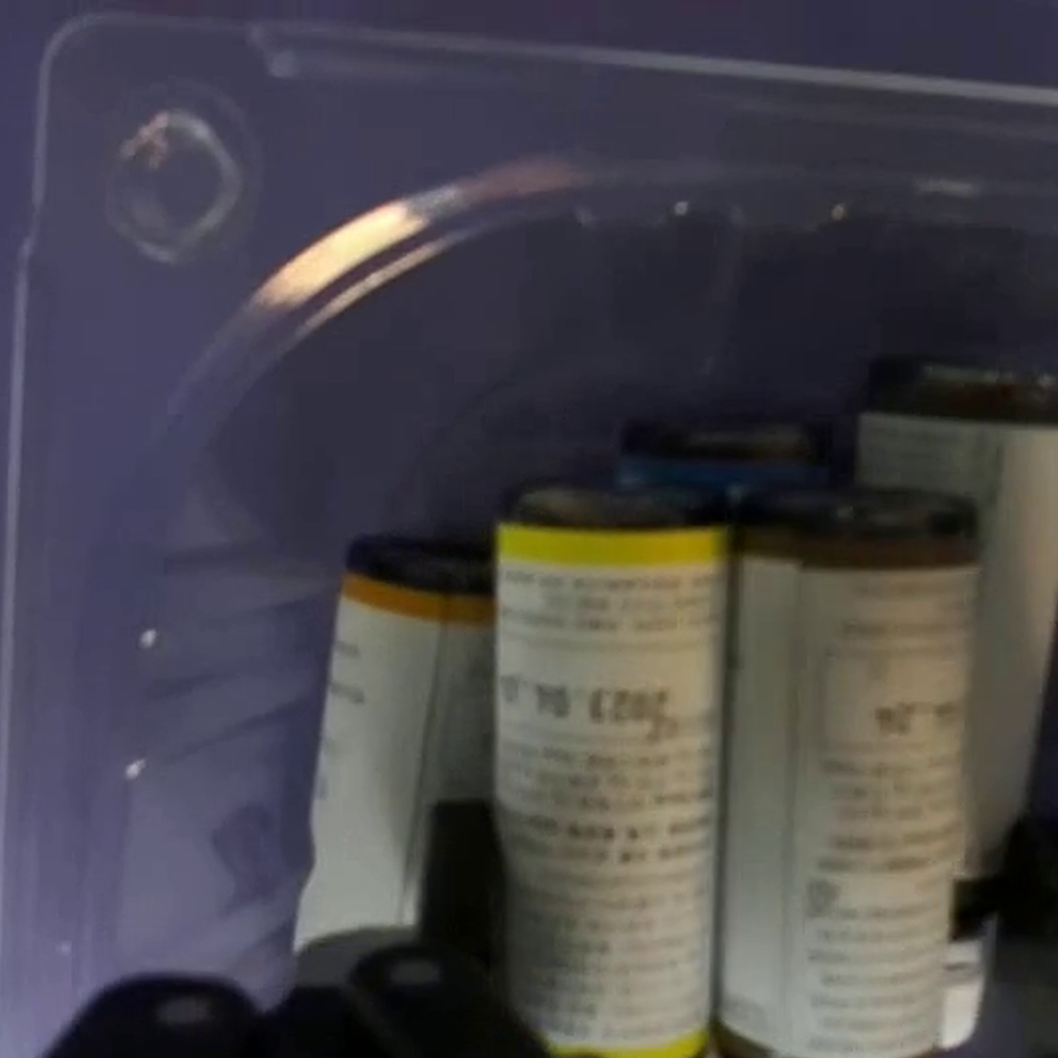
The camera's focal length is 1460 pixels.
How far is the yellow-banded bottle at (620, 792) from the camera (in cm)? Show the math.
Real span ≈ 2.3 cm
Opposite edges: (495, 789), (718, 796)
Apparent span = √((718 - 495)² + (796 - 789)²) = 223 px
Depth = focal length × real span / apparent span = 1460 × 2.3 / 223 = 15.1 cm
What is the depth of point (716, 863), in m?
0.154
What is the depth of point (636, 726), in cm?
14.4
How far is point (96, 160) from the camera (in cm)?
18.5
